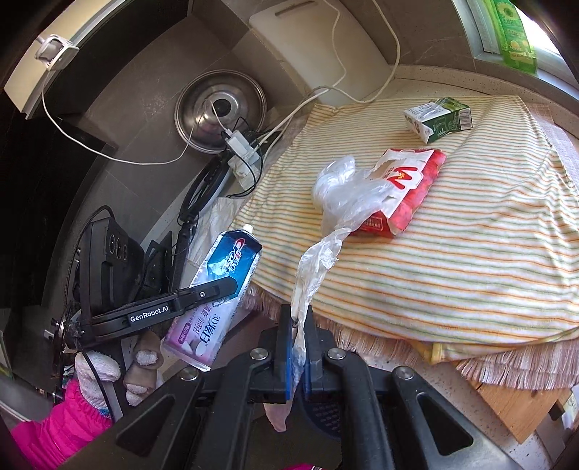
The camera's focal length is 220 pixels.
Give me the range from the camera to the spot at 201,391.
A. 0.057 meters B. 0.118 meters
A. 0.057 meters
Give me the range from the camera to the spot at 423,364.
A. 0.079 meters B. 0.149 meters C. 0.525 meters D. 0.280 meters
B. 0.149 meters
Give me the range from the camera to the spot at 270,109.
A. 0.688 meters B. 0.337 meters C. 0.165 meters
A. 0.688 meters
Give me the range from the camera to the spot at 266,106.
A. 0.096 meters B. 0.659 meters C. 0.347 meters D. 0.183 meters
B. 0.659 meters
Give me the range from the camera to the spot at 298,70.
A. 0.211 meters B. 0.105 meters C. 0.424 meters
C. 0.424 meters
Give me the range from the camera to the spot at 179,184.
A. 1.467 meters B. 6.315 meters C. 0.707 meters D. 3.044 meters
C. 0.707 meters
